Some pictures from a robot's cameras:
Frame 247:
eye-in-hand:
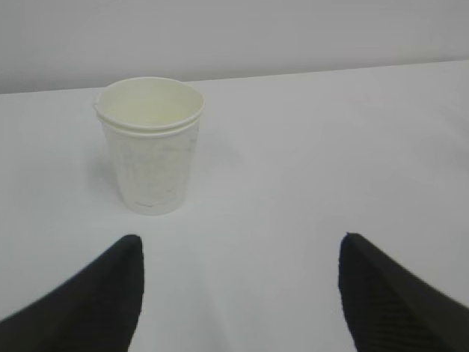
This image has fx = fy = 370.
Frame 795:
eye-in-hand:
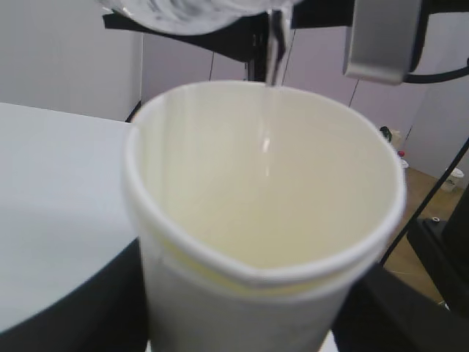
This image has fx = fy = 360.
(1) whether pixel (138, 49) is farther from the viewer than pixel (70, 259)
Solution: Yep
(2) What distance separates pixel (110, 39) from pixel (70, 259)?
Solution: 1276 mm
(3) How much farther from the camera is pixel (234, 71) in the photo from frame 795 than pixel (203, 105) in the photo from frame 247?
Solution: 1734 mm
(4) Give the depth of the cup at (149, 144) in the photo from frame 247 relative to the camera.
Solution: 233 mm
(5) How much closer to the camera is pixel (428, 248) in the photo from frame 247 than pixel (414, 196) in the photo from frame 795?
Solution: 1797 mm
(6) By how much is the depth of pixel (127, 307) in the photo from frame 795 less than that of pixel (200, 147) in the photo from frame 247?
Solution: 272 mm
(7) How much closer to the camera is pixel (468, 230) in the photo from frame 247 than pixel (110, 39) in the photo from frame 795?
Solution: 1068 mm
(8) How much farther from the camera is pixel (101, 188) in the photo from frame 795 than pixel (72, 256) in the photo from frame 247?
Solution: 106 mm
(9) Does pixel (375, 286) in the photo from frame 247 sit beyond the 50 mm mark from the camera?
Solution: Yep
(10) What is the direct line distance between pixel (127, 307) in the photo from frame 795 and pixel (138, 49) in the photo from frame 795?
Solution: 1909 mm
